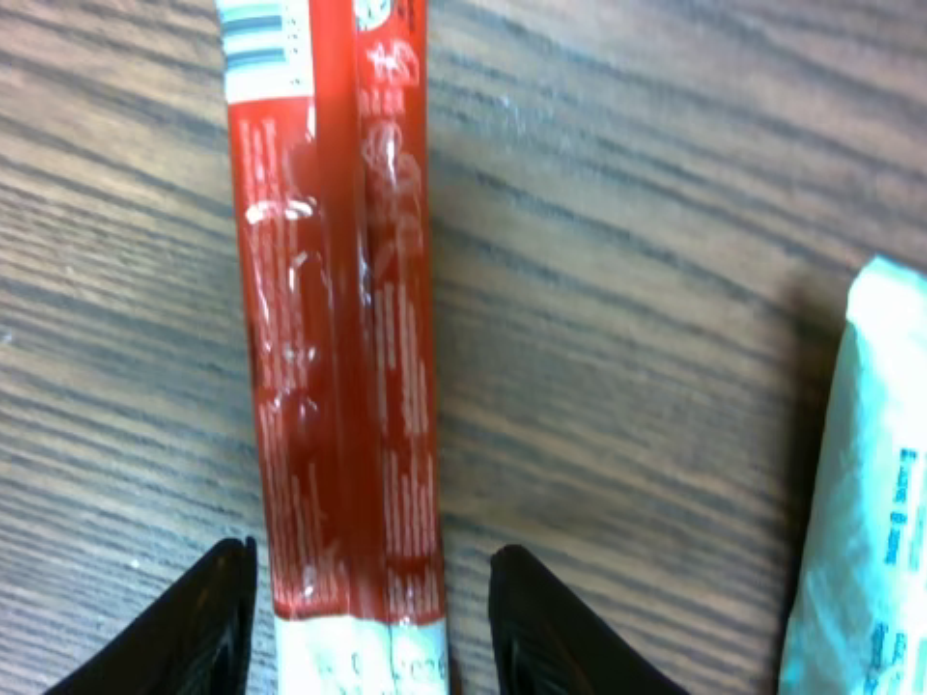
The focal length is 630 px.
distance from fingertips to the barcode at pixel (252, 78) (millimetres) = 73
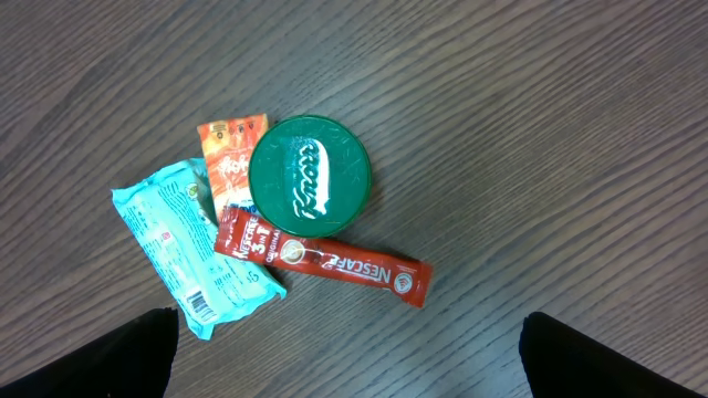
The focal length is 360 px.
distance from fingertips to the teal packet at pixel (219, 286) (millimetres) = 193
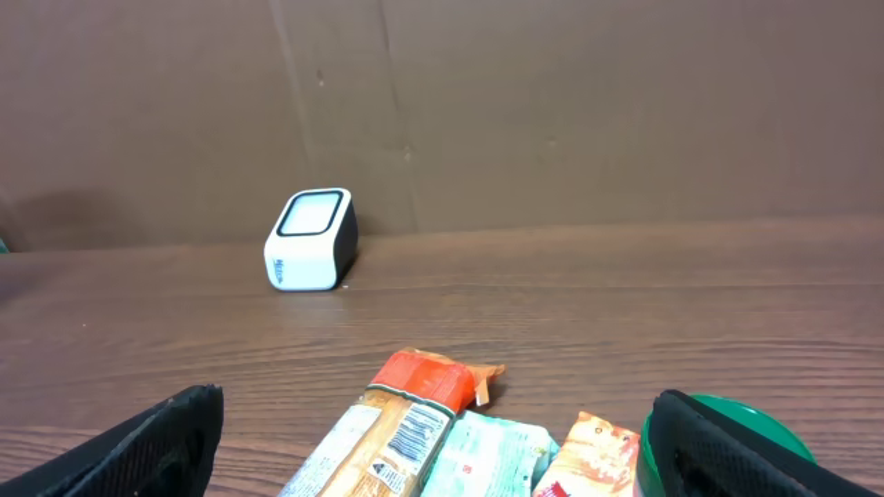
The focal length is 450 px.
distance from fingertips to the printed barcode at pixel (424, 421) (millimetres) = 211
